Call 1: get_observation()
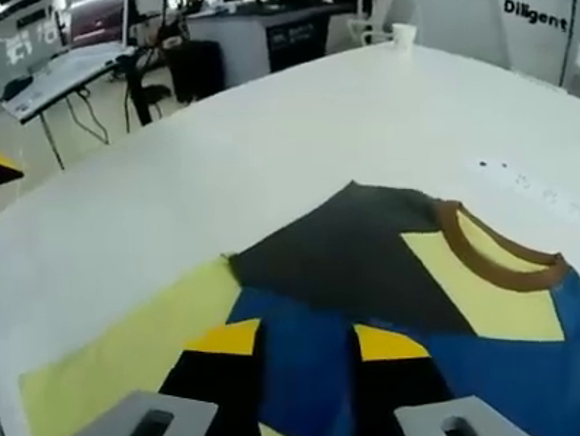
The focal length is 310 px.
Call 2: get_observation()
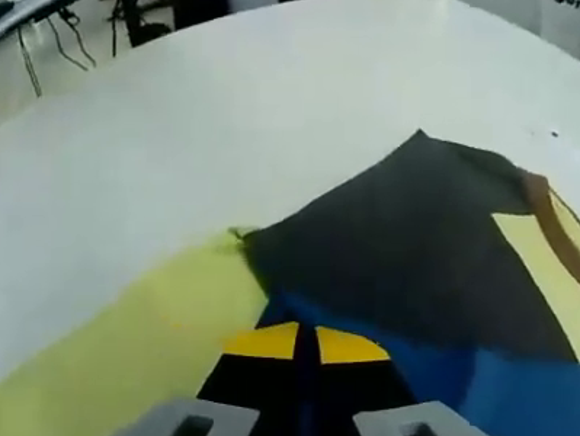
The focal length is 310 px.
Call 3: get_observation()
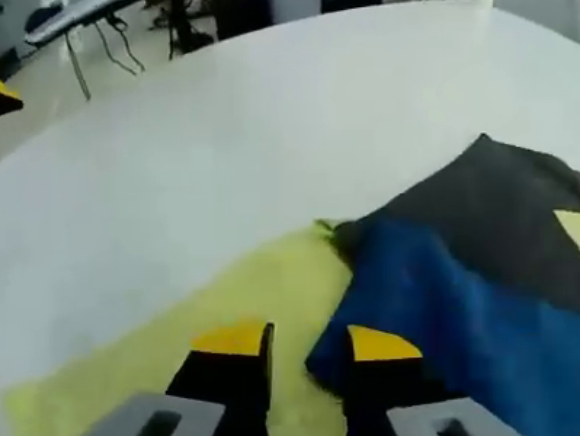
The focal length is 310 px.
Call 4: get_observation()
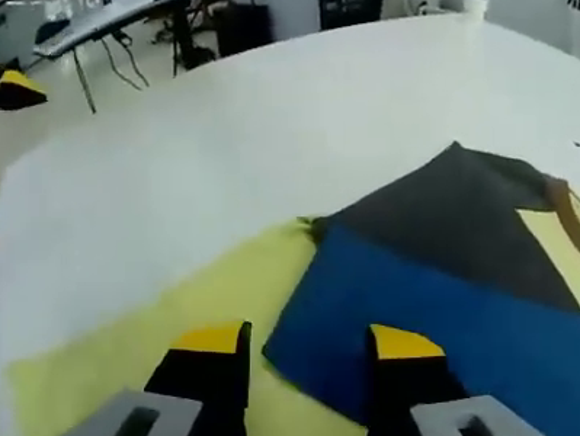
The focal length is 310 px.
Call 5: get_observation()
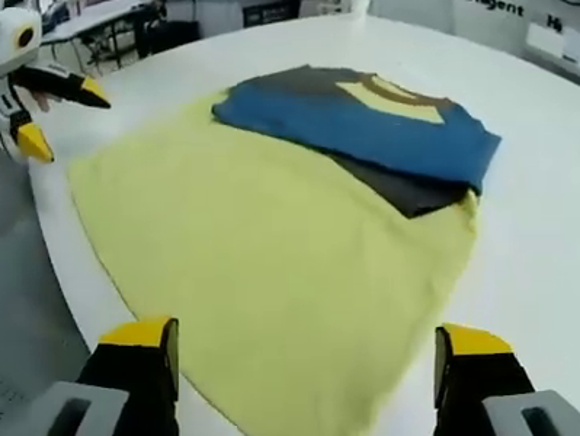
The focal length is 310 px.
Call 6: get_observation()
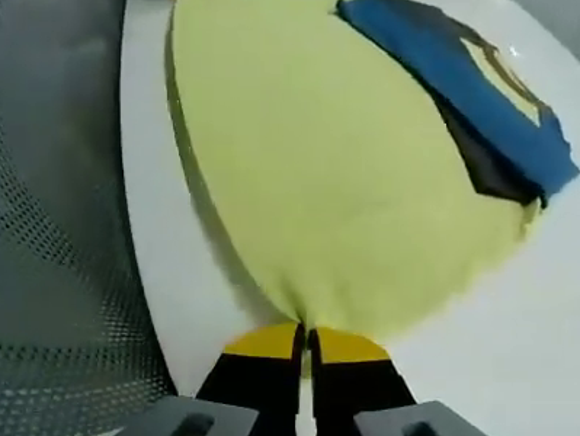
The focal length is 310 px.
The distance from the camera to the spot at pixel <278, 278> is fifteen centimetres.
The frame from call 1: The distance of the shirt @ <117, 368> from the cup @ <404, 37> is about ninety centimetres.
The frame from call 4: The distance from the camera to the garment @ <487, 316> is thirteen centimetres.
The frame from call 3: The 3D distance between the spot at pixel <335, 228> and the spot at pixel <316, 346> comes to six centimetres.
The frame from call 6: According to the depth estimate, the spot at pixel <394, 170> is nineteen centimetres from the camera.
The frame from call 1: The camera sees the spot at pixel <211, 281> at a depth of twenty-five centimetres.
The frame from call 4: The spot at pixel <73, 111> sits two hundred thirty-two centimetres from the camera.
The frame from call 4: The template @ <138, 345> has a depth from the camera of fifteen centimetres.
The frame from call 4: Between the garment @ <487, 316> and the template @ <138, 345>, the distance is nineteen centimetres.
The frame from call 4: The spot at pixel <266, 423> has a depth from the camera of twelve centimetres.
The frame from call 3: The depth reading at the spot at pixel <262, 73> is thirty-one centimetres.
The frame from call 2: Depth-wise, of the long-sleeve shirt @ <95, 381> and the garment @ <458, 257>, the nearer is the long-sleeve shirt.
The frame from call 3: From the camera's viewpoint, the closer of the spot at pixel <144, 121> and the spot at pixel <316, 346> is the spot at pixel <316, 346>.
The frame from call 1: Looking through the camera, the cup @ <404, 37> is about sixty-nine centimetres away.
